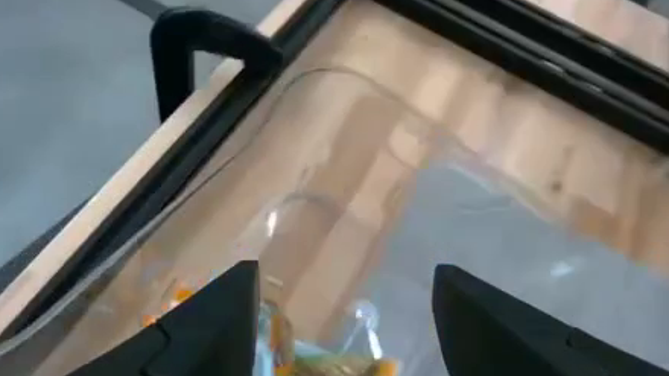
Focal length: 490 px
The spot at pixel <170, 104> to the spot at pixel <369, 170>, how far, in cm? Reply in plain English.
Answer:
As the crow flies, the spot at pixel <170, 104> to the spot at pixel <369, 170> is 16 centimetres.
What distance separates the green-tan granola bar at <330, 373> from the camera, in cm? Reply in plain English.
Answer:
The scene depth at the green-tan granola bar at <330, 373> is 26 centimetres.
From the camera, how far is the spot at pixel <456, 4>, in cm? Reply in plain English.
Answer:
The spot at pixel <456, 4> sits 46 centimetres from the camera.
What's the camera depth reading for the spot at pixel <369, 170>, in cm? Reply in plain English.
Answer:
The range from the camera to the spot at pixel <369, 170> is 36 centimetres.
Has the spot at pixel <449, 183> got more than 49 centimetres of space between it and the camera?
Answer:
No.
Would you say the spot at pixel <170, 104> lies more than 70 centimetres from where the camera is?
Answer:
No.
